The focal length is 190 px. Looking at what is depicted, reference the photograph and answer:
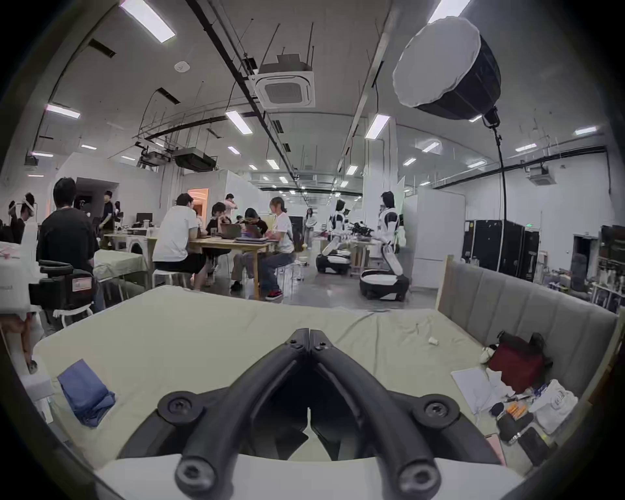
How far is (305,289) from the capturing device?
9.275 ft

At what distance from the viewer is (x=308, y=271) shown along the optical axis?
3935mm

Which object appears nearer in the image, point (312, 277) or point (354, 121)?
point (312, 277)

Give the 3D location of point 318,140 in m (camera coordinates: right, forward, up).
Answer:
(0.230, 6.771, 4.529)

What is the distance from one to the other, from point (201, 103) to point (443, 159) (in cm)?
929.1

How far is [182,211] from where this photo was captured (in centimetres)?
167.9

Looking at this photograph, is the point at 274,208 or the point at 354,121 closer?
the point at 274,208

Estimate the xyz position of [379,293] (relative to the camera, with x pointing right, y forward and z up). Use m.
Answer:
(0.922, 2.409, -0.597)

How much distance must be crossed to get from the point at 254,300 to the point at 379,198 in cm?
553.7

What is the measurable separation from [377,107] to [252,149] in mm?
5227

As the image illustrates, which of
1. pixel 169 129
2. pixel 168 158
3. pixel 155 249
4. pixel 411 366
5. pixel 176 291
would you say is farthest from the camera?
pixel 168 158

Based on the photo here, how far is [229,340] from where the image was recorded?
2.168 ft

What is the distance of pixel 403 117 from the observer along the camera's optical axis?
470.7 cm

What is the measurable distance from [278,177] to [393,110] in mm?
5776

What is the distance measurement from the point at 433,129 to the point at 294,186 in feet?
21.374

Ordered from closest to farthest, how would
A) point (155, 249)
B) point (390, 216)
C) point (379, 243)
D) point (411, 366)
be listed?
point (411, 366) < point (155, 249) < point (390, 216) < point (379, 243)

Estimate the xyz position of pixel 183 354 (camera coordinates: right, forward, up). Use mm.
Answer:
(-477, 504, -384)

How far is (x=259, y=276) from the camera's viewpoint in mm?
2277

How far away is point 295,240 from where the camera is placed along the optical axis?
2432 millimetres

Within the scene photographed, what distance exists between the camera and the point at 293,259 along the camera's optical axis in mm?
2426

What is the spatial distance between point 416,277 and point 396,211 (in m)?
1.278

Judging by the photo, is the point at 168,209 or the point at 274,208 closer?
the point at 274,208

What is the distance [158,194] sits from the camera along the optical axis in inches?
219.08
